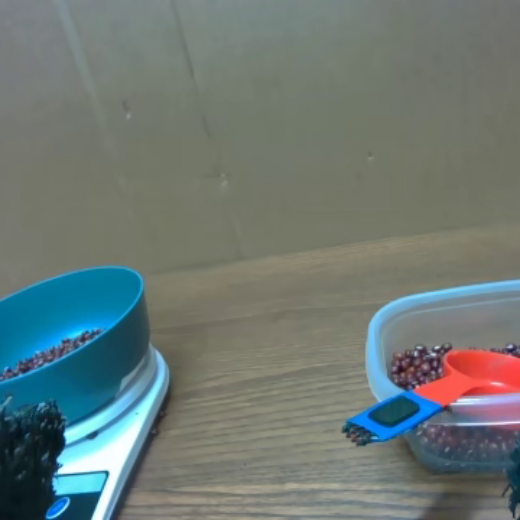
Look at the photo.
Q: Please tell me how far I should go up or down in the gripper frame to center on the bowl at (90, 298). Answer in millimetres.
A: You'd move 150 millimetres down.
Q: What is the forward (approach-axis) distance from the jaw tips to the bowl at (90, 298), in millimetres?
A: Approx. 318 millimetres.
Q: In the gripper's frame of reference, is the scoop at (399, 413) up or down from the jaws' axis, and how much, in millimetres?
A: It's 88 millimetres down.
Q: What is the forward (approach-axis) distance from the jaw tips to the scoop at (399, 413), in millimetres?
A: Approx. 100 millimetres.
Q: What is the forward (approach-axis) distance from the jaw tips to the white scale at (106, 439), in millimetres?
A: Approx. 187 millimetres.
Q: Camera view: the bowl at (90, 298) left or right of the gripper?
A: My answer: left.
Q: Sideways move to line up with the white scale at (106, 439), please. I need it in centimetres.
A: That's 14.1 centimetres left.
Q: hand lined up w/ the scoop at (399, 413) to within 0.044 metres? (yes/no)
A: no
